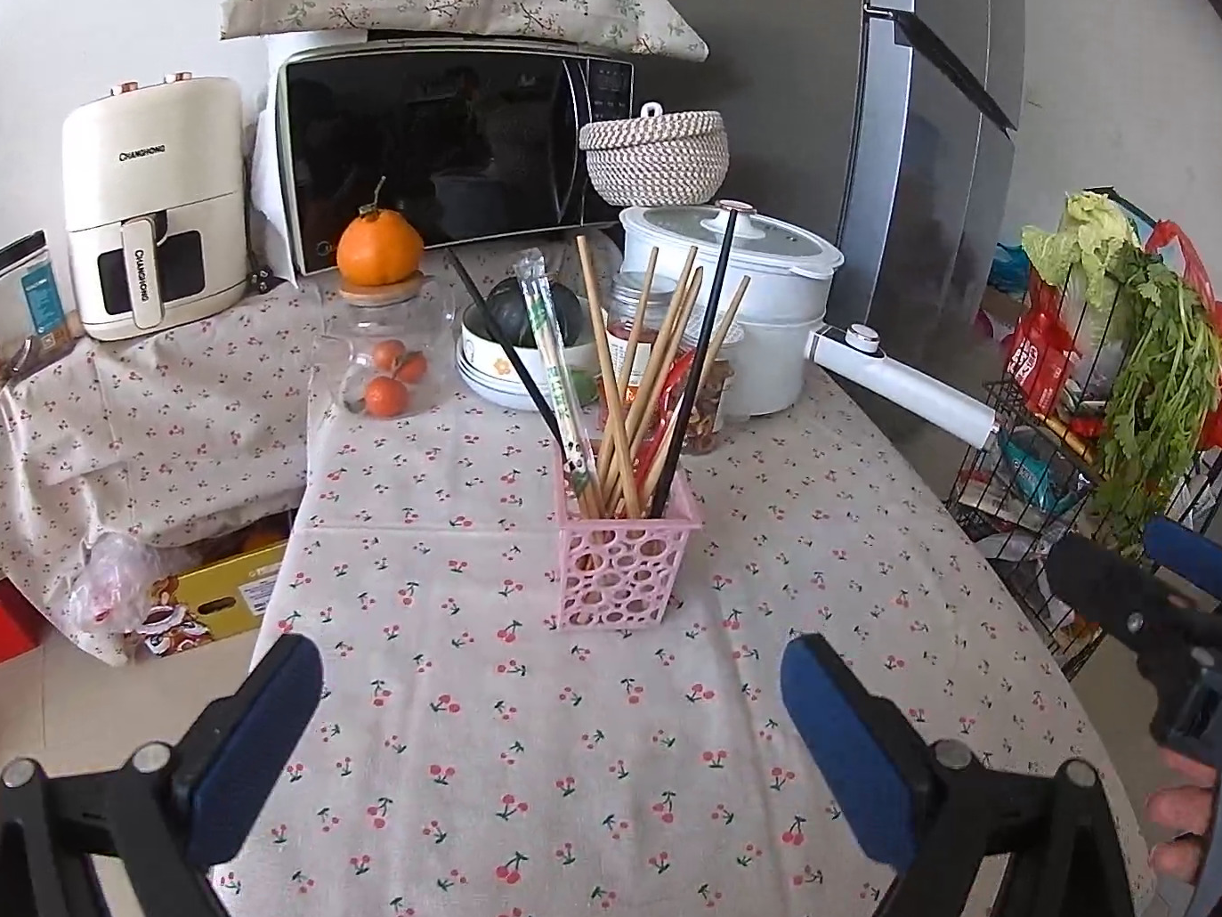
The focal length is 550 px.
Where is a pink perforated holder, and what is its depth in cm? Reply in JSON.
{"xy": [629, 562], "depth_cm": 30.1}
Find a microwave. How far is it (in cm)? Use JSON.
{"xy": [449, 157], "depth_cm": 53.7}
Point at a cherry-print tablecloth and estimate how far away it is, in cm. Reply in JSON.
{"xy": [538, 815], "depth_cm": 24.5}
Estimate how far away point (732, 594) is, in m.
0.367
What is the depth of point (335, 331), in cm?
46.5
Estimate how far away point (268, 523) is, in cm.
66.8
